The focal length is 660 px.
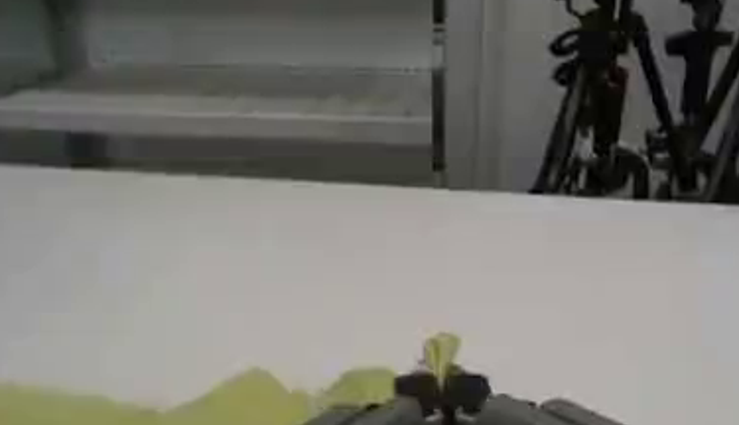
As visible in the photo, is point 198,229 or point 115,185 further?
point 115,185

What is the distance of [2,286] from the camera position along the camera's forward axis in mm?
459

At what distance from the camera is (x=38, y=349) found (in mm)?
382

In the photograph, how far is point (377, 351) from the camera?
360mm

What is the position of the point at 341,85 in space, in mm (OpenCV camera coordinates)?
(-50, -243, 1284)

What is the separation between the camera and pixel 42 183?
0.652 metres

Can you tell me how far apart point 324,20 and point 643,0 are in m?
0.680

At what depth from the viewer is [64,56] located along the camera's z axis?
61.09 inches

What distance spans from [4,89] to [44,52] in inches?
6.06

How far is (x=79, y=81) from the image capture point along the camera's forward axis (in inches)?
56.99

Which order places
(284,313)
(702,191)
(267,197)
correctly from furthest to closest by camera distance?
(702,191)
(267,197)
(284,313)

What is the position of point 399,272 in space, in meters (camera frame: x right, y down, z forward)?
(0.021, 0.041, 0.443)

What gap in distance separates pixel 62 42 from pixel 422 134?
970 mm

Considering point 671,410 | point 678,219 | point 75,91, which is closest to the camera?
point 671,410

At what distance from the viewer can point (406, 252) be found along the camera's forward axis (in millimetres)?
472

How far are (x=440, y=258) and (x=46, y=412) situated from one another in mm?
255

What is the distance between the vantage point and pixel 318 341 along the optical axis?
37.2 centimetres

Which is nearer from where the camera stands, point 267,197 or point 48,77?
point 267,197

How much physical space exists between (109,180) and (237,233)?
0.676ft

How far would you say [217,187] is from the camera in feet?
2.026

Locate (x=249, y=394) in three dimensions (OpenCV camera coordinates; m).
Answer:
(-0.059, 0.090, 0.325)

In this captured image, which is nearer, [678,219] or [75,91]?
[678,219]

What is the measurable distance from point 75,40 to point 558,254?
142.0 centimetres
